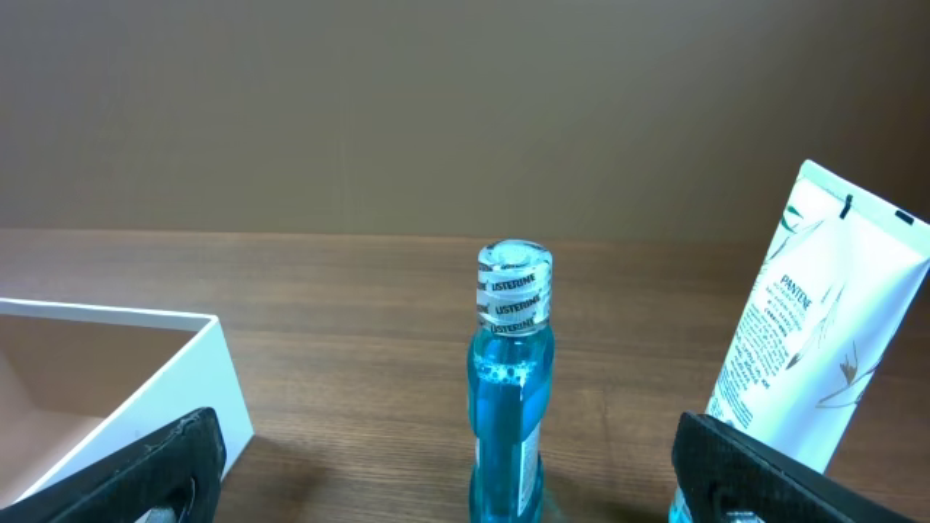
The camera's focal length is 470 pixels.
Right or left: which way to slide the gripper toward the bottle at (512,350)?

right

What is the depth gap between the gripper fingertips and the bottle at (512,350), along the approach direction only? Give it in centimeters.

8.9 centimeters

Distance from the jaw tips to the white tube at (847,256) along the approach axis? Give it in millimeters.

69 millimeters

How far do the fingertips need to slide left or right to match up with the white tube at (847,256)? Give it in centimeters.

12.6 centimeters to the right

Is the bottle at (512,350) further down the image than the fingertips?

no

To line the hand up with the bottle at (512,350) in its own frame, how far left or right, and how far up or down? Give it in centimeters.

2.1 centimeters to the right, then 4.3 centimeters down

